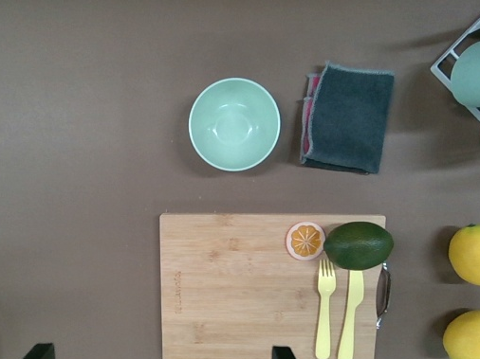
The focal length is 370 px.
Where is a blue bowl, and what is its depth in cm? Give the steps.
Position in the image: (233, 117)
Endpoints: (234, 78), (234, 170)
Span in pixels = 170 - 78 = 92 px
True span: about 12.3 cm
Distance = focal length * true span / span in pixels = 370 * 12.3 / 92 = 49.5 cm
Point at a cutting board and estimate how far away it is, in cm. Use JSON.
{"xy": [238, 297], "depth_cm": 56.5}
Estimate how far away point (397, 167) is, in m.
0.533
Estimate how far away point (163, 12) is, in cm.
52.1
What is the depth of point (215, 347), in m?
0.581
